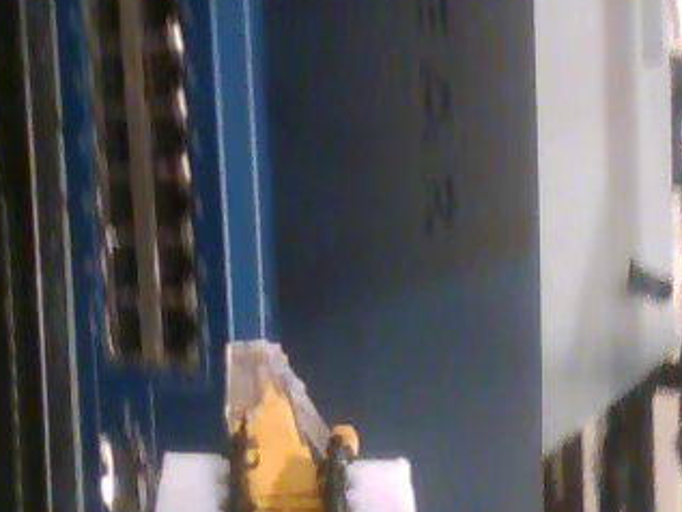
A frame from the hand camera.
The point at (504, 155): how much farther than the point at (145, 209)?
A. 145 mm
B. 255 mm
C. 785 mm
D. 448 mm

A

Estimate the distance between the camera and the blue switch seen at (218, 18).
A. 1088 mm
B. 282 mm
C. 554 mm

B

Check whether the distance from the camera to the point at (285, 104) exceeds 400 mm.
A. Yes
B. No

B

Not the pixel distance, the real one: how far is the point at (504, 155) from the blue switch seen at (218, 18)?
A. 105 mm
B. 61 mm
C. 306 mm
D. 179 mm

D

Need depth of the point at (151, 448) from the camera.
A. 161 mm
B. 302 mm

B

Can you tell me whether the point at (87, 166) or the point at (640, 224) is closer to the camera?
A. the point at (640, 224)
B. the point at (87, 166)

B

